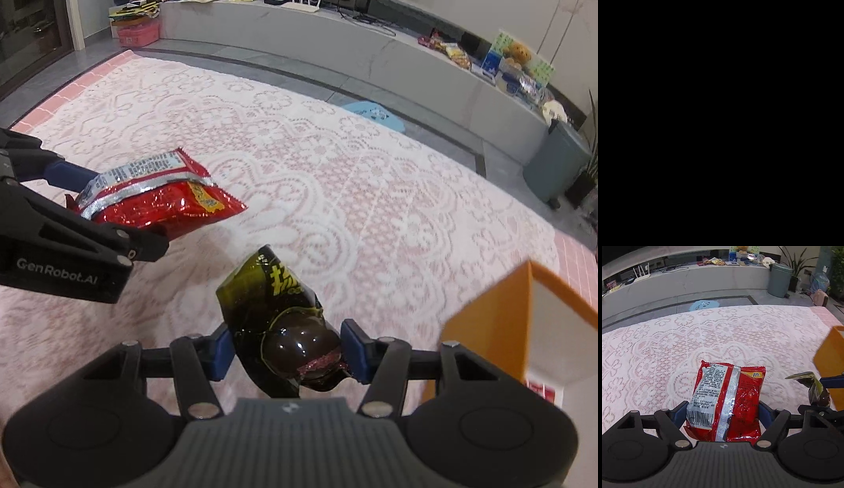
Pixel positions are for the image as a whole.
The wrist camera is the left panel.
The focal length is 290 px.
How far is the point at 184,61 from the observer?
1378 mm

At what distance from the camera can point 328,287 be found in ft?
0.85

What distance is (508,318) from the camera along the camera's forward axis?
0.501 ft

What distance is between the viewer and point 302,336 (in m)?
0.13

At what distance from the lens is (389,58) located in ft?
4.08

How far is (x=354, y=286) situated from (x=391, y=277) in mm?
39

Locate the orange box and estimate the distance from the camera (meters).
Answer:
(489, 336), 0.164 meters

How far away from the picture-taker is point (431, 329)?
247 millimetres

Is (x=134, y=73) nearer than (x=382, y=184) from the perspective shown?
No

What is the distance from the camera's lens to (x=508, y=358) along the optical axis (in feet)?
0.43

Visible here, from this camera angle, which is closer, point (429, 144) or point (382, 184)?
point (382, 184)

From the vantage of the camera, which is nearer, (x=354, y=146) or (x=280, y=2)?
(x=354, y=146)

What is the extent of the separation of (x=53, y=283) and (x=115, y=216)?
8.0cm

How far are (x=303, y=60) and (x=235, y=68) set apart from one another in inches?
15.17

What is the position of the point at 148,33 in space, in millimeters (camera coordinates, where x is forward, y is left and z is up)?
(1489, 1043, 1489)

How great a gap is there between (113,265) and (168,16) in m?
2.23

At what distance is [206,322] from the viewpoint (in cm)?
22.5

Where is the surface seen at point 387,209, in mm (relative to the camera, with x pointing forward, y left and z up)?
(322, -98, 39)
